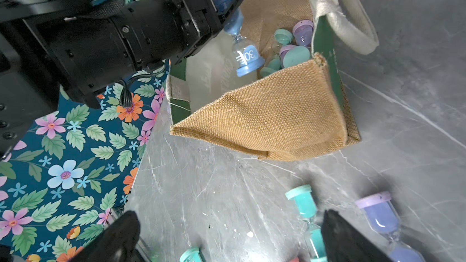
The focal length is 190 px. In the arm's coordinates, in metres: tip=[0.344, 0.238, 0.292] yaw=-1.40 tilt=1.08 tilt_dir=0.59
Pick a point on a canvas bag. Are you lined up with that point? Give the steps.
Canvas bag: at (286, 117)
Where the gripper would land if lowered straight down: (333, 218)
Error right in the image ≈ 0.002 m
Error up in the image ≈ 0.099 m
Image right, in the arm's axes = (cos(yaw), sin(yaw)) = (cos(-1.40), sin(-1.40)) = (0.170, -0.985)
Image up, in the arm's axes = (-sin(yaw), cos(yaw)) = (0.985, 0.170)
Move = error right × image right + error up × image up = 0.002 × (0.170, -0.985) + 0.099 × (0.985, 0.170) = (0.098, 0.015) m
New position = tip + move = (0.344, 0.238) + (0.098, 0.015) = (0.442, 0.253) m
Distance to move = √(0.098² + 0.015²) = 0.099 m
Lined up (within 0.02 m)? 0.099 ≥ 0.02, so no
